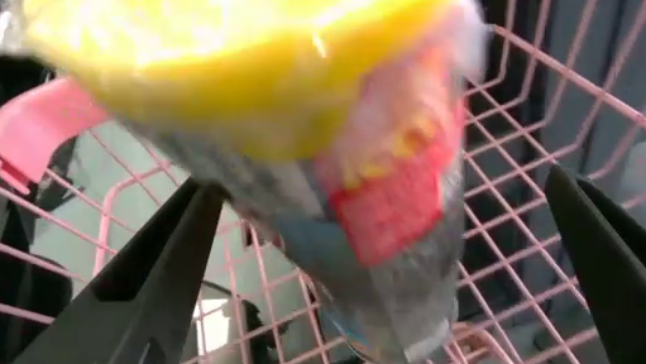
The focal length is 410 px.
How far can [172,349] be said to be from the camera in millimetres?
88

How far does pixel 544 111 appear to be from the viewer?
0.383m

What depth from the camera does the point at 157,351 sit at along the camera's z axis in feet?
0.266

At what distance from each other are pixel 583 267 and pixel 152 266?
10.0 centimetres

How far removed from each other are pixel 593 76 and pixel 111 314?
0.408 meters

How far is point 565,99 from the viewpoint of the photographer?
0.368 metres

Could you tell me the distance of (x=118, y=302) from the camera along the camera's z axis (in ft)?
0.252

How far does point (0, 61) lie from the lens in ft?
1.780

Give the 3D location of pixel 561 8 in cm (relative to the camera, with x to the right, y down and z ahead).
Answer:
(18.4, -13.4, 30.8)

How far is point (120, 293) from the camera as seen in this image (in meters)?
0.084

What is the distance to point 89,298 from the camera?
0.078 metres

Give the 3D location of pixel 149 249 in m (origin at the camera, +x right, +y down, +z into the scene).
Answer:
(-0.037, 0.015, 0.092)

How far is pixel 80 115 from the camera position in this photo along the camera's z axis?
25.0 centimetres

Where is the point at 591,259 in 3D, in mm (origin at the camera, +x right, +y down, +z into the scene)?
(63, 18, 92)

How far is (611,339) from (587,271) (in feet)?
0.053
